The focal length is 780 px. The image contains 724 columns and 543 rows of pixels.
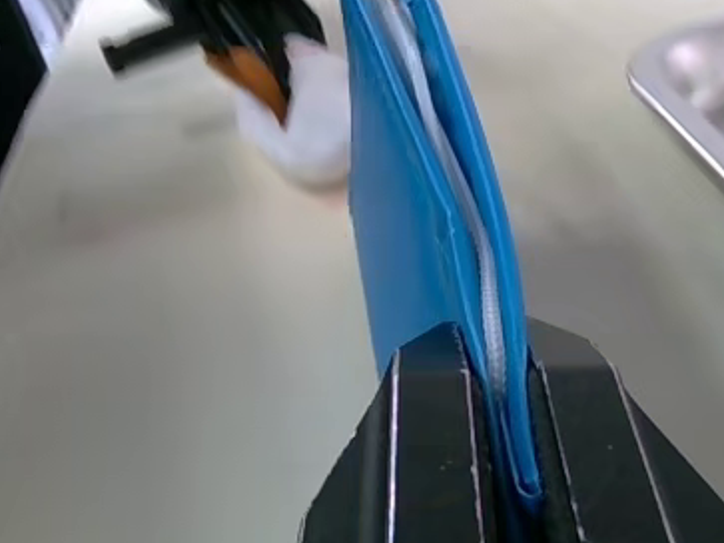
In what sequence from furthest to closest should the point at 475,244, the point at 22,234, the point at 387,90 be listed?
the point at 22,234, the point at 387,90, the point at 475,244

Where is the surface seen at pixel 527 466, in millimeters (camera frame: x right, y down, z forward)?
(15, 17, 67)

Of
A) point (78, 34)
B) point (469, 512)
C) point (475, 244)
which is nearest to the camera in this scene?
point (469, 512)

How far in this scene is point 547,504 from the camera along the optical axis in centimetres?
6.3

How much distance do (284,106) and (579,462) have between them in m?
0.239

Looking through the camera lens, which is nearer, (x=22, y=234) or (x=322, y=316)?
(x=322, y=316)

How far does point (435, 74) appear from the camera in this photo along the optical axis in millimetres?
122

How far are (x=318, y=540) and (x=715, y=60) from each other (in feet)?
0.934

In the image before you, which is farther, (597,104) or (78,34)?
(78,34)

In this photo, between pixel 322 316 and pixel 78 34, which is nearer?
pixel 322 316

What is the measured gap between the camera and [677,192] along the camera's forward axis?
0.797ft

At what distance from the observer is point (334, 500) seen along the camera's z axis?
0.065 m

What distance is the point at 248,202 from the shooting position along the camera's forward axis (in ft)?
0.924

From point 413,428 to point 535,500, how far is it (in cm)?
1.2

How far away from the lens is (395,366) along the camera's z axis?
0.078 meters

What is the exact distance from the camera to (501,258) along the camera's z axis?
0.282ft

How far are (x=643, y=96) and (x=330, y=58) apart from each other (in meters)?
0.114

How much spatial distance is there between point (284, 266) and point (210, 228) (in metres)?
0.041

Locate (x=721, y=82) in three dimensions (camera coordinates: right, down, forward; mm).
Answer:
(136, -71, 289)

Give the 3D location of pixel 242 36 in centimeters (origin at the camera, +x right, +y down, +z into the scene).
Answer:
(-4.5, -8.8, 29.8)

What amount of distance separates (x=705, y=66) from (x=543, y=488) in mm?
269

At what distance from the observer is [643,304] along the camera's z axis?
199 millimetres

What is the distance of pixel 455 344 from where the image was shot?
0.082 meters
